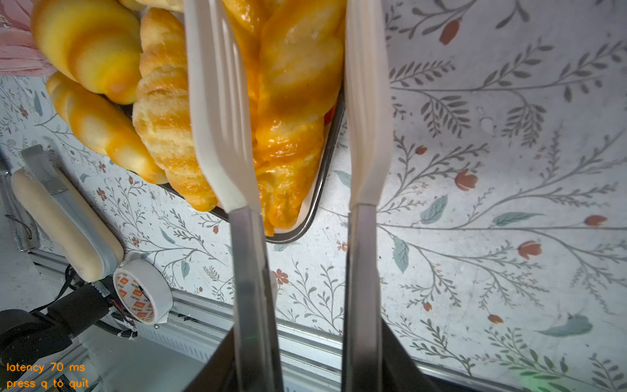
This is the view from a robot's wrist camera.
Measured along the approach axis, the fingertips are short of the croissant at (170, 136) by 9.3 centimeters.
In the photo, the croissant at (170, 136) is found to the left of the gripper.
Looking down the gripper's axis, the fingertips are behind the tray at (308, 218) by 8.0 centimeters.
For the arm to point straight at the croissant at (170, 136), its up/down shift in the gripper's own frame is 5.0 centimeters up.
